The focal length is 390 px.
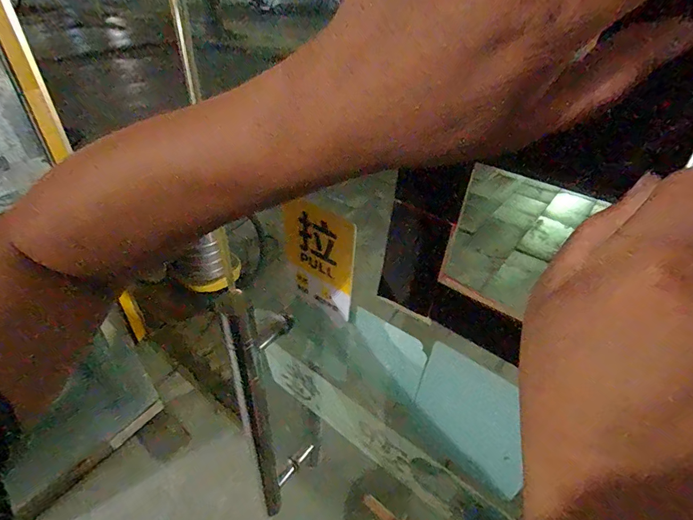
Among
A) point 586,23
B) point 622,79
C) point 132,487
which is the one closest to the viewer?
point 586,23

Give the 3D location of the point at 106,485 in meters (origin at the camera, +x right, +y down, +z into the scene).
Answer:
(-0.932, 0.874, 1.460)

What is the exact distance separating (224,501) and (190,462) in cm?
21.7

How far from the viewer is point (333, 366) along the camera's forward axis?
468mm

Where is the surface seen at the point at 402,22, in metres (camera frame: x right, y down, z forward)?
(0.020, -0.086, 0.141)

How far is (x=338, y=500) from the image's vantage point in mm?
1396

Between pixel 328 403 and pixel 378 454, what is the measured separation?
88mm

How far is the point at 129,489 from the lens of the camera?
146.6 cm

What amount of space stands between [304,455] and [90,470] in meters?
1.259

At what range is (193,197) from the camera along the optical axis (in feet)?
0.892

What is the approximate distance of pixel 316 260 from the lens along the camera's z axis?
1.190 feet

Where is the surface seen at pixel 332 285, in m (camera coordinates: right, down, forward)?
(-0.015, 0.024, 0.369)

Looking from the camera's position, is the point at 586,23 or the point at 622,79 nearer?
the point at 586,23

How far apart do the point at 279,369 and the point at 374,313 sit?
0.256 m

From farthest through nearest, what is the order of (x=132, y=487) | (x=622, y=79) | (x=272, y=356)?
(x=132, y=487), (x=272, y=356), (x=622, y=79)

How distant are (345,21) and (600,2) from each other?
0.276 feet

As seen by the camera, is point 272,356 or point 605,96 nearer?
point 605,96

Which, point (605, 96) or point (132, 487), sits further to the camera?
point (132, 487)

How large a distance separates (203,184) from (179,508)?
1.626m

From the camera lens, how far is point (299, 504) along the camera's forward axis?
139.3cm

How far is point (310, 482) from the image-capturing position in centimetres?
141.4

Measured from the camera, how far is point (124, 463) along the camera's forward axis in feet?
4.977

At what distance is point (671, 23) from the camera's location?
136 millimetres
